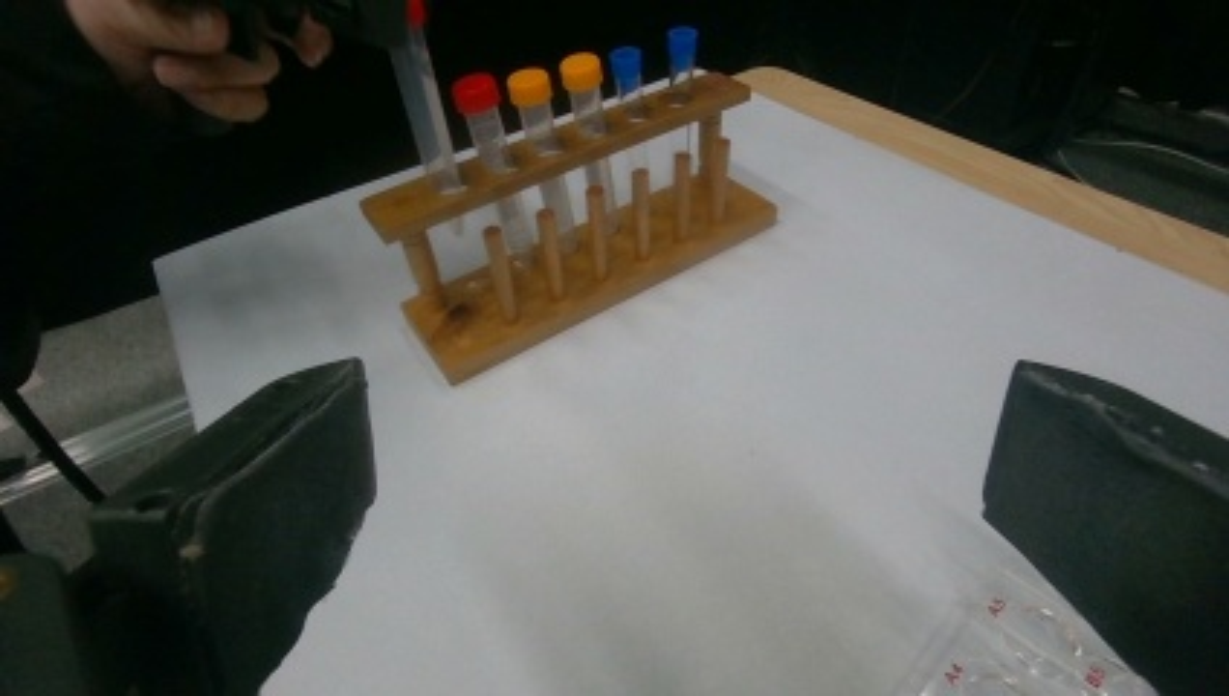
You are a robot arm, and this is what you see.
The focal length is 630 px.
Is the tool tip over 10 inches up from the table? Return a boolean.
False.
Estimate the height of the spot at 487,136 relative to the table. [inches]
~4.1 inches.
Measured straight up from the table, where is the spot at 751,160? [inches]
~0.0 inches.
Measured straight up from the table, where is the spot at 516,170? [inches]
~3.3 inches.
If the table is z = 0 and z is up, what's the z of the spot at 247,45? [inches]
~6.1 inches.
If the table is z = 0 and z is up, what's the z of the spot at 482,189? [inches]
~3.3 inches.
